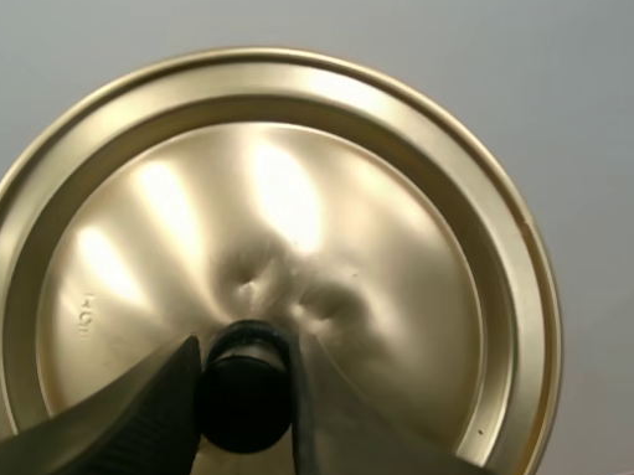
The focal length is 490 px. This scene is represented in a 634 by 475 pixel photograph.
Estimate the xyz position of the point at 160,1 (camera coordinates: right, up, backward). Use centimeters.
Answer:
(-7.6, 11.5, -22.9)

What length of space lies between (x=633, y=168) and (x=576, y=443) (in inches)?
11.48

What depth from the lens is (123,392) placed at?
0.287 feet

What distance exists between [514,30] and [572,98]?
0.159ft

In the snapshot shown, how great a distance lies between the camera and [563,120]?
0.842ft

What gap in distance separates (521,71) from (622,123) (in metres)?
0.07

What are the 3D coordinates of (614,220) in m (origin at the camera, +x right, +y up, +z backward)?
(0.182, 0.011, -0.300)

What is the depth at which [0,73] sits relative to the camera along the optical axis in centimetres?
23.9

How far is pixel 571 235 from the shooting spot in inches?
11.88

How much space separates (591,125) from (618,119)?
15 mm

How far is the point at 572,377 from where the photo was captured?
1.275ft

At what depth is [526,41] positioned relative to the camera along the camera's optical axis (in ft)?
0.78

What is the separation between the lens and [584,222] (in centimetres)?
29.7

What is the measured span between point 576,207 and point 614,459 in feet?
1.09

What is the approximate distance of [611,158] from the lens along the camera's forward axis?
274 mm

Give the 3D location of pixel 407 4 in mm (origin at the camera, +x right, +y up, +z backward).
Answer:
(43, 112, -230)

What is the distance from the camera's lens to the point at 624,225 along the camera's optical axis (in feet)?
1.00
